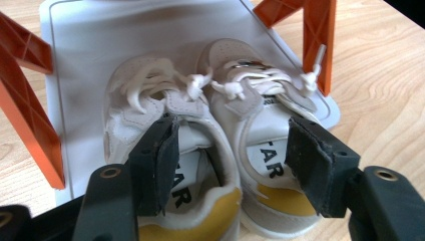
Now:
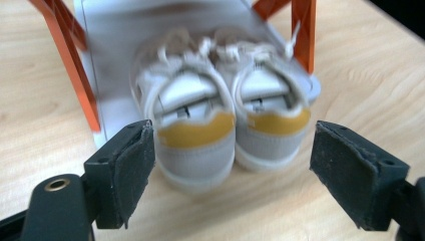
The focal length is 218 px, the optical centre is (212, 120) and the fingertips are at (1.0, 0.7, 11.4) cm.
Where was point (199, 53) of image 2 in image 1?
[188, 94]
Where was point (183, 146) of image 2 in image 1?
out of view
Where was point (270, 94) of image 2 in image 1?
[282, 137]
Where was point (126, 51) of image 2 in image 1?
[102, 72]
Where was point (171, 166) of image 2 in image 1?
out of view
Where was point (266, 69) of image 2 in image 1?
[278, 103]
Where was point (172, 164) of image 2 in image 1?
out of view
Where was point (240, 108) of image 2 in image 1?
[245, 170]
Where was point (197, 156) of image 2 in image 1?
out of view
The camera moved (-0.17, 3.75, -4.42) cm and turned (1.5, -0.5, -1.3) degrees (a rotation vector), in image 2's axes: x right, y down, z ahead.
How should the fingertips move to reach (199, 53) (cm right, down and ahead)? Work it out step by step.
Match in image 1: (188, 94)
Lens distortion: small
Corrected for the turn = (188, 94) rotated by (-1.5, 0.5, 1.3) degrees = (191, 99)
Parallax in y = 99 - 53 = 46 px
Pixels from centre = 99 - 120 = -21 px
Depth = (focal length * move down - pixels from centre * move ahead) / parallax = (218 * 3.75 - (-21) * (-4.42)) / 46 = (817.5 - 92.82) / 46 = 724.68 / 46 = 15.8 cm
Right of the camera = (x - centre x) * depth / focal length = (199 - 212) * 15.8 / 218 = -0.9 cm
Down from the camera = (y - centre y) * depth / focal length = (53 - 120) * 15.8 / 218 = -4.9 cm
From the fingertips = (right, down, depth) - fingertips = (-0.9, -4.9, 15.8) - (1.0, 0.7, 11.4) = (-1.9, -5.6, 4.4) cm
Between the fingers? no
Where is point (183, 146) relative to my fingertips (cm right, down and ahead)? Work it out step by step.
Match in image 1: out of view, so can't triangulate
Depth ≈ 12.4 cm
Right of the camera = (x - centre x) * depth / focal length = (183 - 212) * 12.4 / 218 = -1.6 cm
Down from the camera = (y - centre y) * depth / focal length = (146 - 120) * 12.4 / 218 = 1.5 cm
From the fingertips = (right, down, depth) - fingertips = (-1.6, 1.5, 12.4) - (1.0, 0.7, 11.4) = (-2.6, 0.8, 1.0) cm
Between the fingers? maybe
